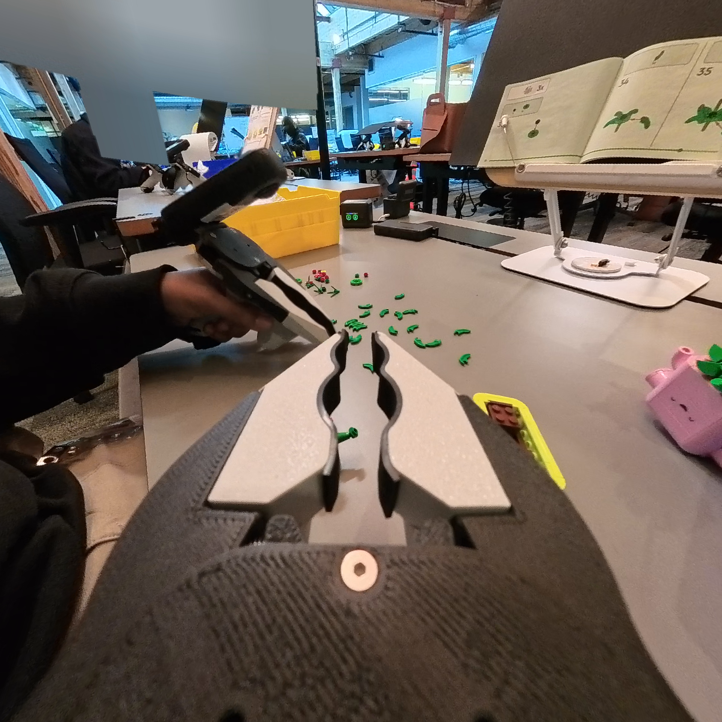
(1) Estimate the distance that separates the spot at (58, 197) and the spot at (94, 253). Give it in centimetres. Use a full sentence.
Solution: The distance from the spot at (58, 197) to the spot at (94, 253) is 94.1 centimetres.
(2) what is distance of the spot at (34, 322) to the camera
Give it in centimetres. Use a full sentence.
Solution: In this image, the depth of the spot at (34, 322) is roughly 26.5 centimetres.
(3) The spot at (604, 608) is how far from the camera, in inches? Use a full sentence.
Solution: The spot at (604, 608) sits 1.9 inches from the camera.
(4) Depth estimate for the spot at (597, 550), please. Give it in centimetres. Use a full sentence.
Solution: In camera coordinates, the spot at (597, 550) has a depth of 5.6 centimetres.
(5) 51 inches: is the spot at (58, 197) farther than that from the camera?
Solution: Yes
